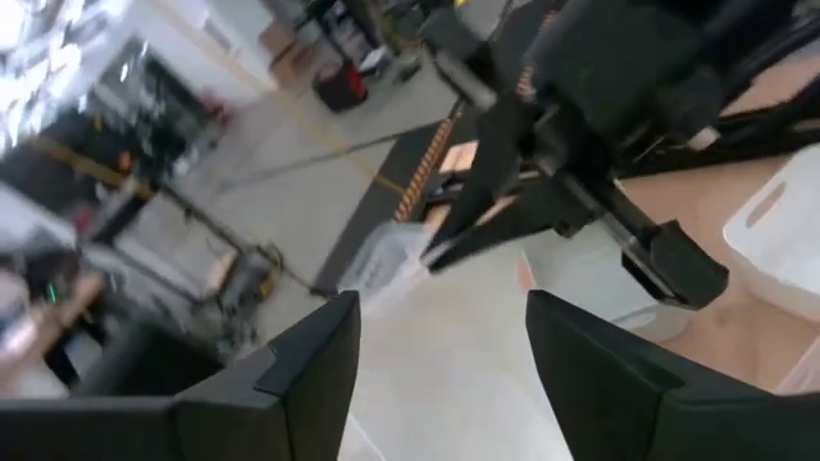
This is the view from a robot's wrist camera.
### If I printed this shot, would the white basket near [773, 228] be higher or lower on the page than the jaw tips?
The white basket near [773, 228] is higher in the shot.

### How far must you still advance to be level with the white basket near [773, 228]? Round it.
Still 0.26 m.

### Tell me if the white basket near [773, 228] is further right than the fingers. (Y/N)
Y

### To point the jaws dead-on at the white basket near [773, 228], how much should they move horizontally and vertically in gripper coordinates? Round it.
Shift 0.32 m to the right and 0.07 m down.

